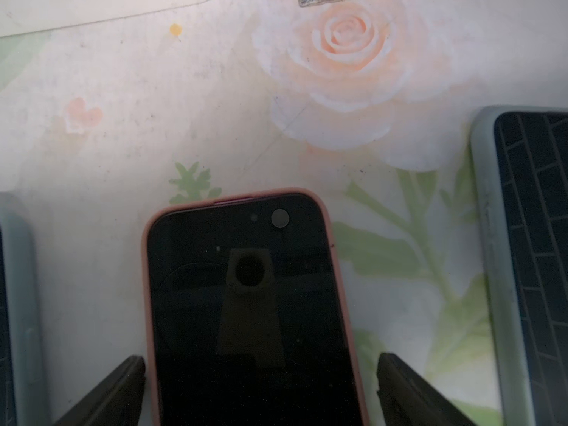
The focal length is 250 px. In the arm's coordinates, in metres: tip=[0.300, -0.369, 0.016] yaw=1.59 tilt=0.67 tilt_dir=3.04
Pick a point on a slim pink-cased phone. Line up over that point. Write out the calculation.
Slim pink-cased phone: at (363, 411)
Where the gripper would land: (261, 359)
Offset right in the picture ~ 0.037 m
Offset up in the picture ~ -0.015 m
Picture right, in the arm's axes = (cos(yaw), sin(yaw)) = (cos(1.59), sin(1.59)) = (-0.019, 1.000)
Picture up, in the arm's axes = (-sin(yaw), cos(yaw)) = (-1.000, -0.019)
Move = offset right * picture right + offset up * picture up = 0.037 * (-0.019, 1.000) + (-0.015) * (-1.000, -0.019) = (0.014, 0.037) m
Goal = tip + move = (0.300, -0.369) + (0.014, 0.037) = (0.314, -0.332) m
Distance to move = sqrt(0.014**2 + 0.037**2) = 0.040 m
Already lined up (within 0.02 m)? 0.040 >= 0.02, so no
